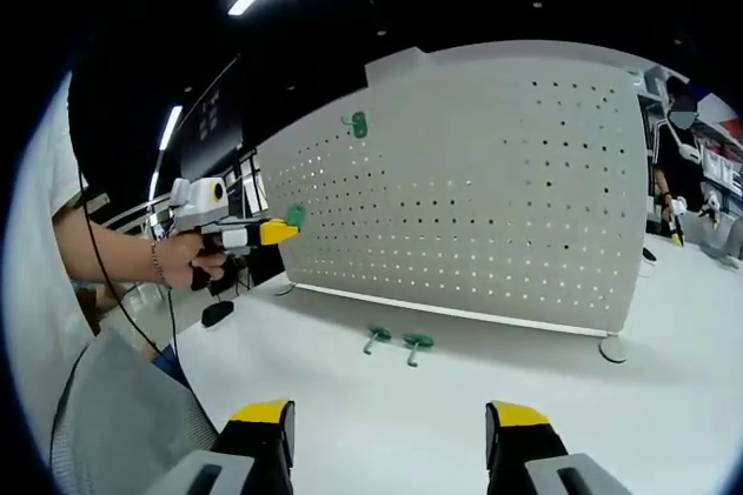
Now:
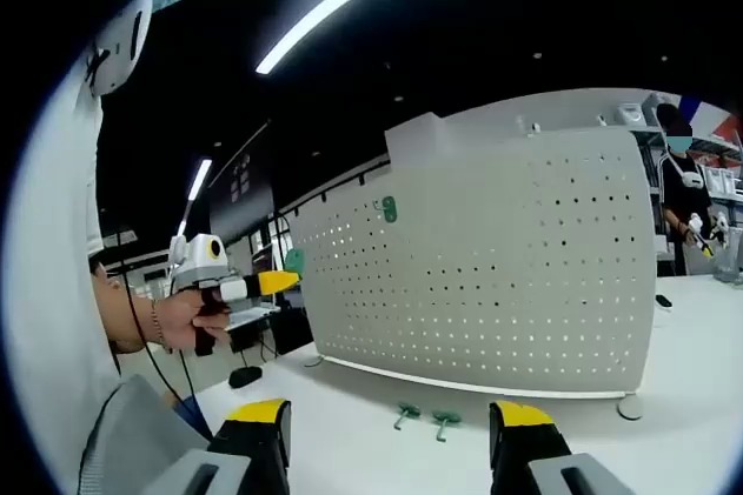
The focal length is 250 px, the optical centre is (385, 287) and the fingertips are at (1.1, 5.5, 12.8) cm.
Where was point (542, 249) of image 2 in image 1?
[524, 188]
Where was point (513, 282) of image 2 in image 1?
[492, 219]
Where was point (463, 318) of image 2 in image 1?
[438, 250]
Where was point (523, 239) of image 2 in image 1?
[504, 174]
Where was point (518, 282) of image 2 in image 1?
[497, 219]
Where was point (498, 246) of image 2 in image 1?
[477, 179]
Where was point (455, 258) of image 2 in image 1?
[430, 190]
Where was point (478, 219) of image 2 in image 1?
[456, 147]
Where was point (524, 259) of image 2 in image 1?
[505, 195]
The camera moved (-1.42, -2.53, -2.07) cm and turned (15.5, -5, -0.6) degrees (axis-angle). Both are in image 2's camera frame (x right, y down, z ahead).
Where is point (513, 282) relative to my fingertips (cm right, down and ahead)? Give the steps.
Same point in image 1: (492, 219)
Lens distortion: too large to triangulate
Estimated depth ≈ 30.9 cm
Right of the camera ≈ 17.5 cm
Down from the camera ≈ -0.7 cm
Offset = (right, down, depth) − fingertips = (17.5, -0.7, 30.9) − (1.1, 5.5, 12.8) = (16.4, -6.2, 18.1) cm
Is that point where the fingertips would close? no
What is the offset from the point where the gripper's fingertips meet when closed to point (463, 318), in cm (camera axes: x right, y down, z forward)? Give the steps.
Same point in image 1: (438, 250)
Lens distortion: too large to triangulate
Estimated depth ≈ 36.9 cm
Right of the camera ≈ 11.9 cm
Down from the camera ≈ 4.6 cm
Offset = (right, down, depth) − fingertips = (11.9, 4.6, 36.9) − (1.1, 5.5, 12.8) = (10.8, -0.9, 24.1) cm
Is that point where the fingertips would close? no
